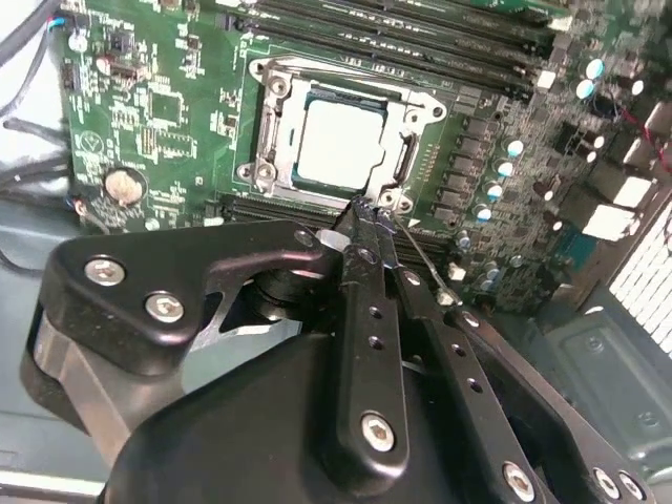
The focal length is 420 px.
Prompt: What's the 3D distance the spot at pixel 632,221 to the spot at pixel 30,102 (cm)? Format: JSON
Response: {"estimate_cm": 33.3}

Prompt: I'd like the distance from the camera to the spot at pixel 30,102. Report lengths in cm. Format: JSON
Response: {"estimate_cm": 23.0}

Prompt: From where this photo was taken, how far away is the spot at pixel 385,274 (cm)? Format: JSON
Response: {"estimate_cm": 12.4}

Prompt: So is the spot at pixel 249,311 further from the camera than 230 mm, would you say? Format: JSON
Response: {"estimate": false}

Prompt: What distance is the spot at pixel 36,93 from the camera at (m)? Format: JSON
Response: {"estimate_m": 0.227}

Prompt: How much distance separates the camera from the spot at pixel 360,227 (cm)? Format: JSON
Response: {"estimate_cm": 14.0}

